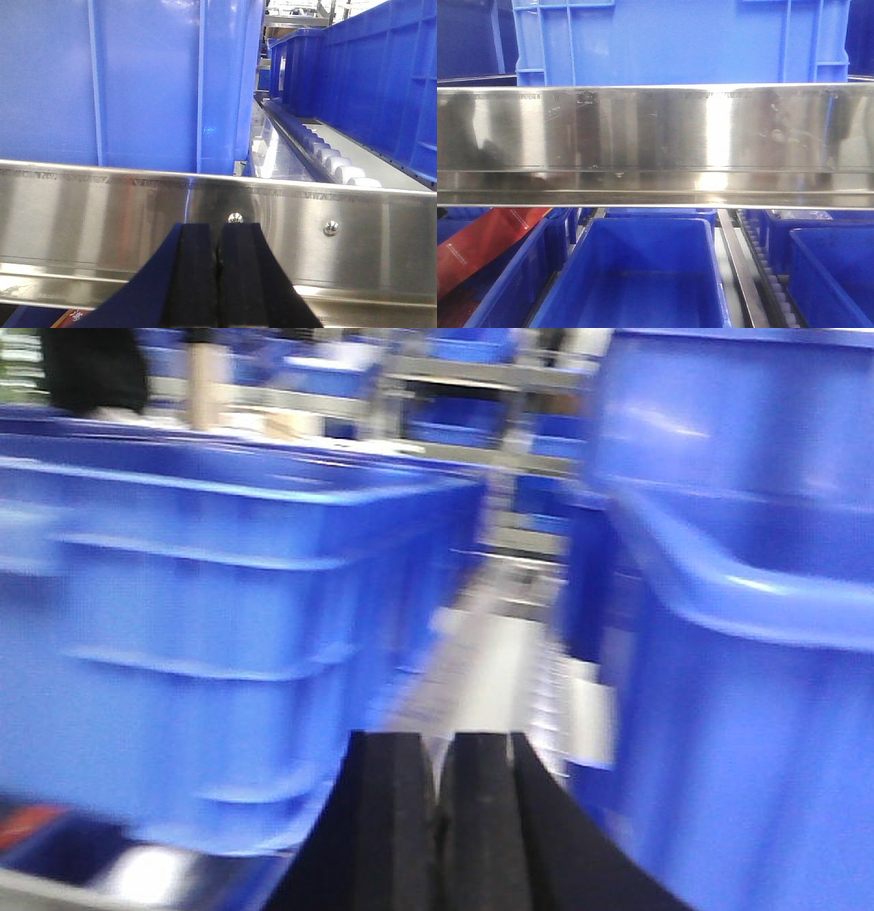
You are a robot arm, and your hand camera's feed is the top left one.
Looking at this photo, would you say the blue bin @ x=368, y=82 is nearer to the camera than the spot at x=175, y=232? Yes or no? No.
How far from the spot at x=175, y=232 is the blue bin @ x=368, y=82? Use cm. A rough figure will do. 36 cm.
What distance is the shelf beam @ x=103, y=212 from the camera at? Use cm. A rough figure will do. 22 cm.
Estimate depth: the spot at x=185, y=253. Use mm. 91 mm.
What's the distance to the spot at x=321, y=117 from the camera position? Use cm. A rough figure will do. 57 cm.
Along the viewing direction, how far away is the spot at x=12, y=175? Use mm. 226 mm.
